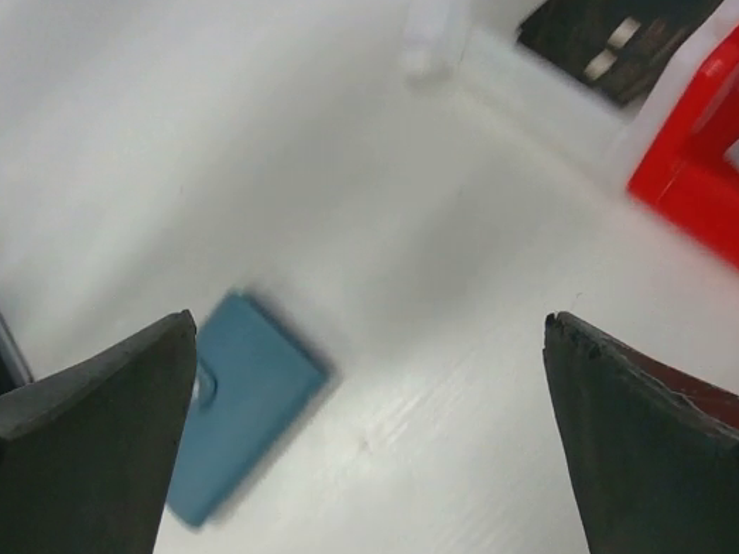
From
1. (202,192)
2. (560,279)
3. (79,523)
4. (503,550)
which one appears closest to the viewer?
(79,523)

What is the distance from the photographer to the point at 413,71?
0.327 m

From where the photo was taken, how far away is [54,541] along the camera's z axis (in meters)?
0.085

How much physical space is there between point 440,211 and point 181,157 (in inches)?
7.12

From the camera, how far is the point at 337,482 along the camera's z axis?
0.312 metres

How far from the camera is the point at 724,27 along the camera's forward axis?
0.225 metres

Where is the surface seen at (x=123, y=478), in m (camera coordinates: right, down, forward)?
(-0.043, 0.035, 0.107)

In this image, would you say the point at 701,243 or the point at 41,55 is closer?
the point at 701,243

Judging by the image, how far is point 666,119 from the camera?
243 mm

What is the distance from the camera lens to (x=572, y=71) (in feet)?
1.026

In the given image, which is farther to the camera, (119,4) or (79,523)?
(119,4)

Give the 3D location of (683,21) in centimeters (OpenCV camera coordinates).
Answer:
(15.7, -12.8, 29.8)

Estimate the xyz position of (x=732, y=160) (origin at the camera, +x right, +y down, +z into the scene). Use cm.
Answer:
(16.7, -5.4, 27.6)

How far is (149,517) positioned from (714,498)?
98 mm

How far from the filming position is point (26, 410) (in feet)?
0.286

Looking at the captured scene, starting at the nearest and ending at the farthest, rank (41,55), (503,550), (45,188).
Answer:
(503,550) → (45,188) → (41,55)

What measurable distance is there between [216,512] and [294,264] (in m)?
0.139

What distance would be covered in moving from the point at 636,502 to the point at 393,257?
0.240 meters

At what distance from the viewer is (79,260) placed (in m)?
0.405

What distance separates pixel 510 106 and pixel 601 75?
0.052 meters

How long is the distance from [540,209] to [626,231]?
43 millimetres

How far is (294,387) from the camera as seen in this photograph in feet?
1.029

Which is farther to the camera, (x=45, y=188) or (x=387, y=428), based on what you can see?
(x=45, y=188)
